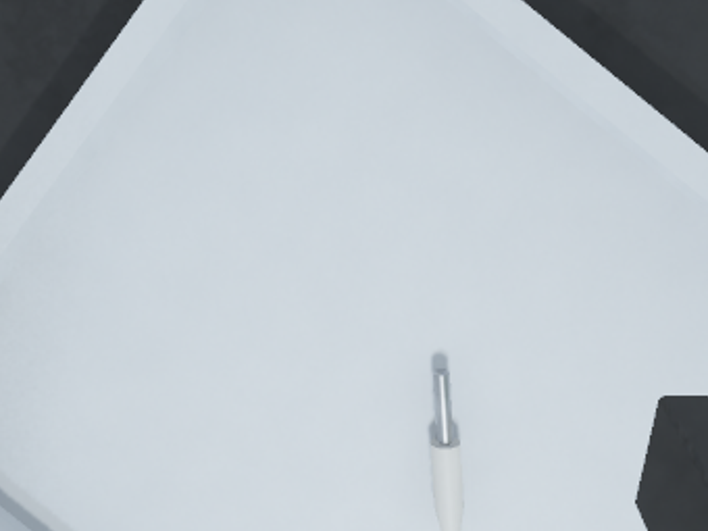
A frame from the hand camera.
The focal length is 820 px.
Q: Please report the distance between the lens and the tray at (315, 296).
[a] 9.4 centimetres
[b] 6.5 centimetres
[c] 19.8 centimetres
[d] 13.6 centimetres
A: [c] 19.8 centimetres
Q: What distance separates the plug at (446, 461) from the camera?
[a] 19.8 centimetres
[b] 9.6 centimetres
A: [a] 19.8 centimetres
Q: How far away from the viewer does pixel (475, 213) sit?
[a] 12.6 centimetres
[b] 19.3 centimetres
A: [b] 19.3 centimetres
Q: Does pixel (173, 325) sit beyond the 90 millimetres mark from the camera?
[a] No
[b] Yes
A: [b] Yes
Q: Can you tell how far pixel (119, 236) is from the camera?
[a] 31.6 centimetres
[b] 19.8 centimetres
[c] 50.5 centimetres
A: [b] 19.8 centimetres
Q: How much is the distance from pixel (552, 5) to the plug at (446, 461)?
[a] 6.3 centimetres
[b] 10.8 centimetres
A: [b] 10.8 centimetres
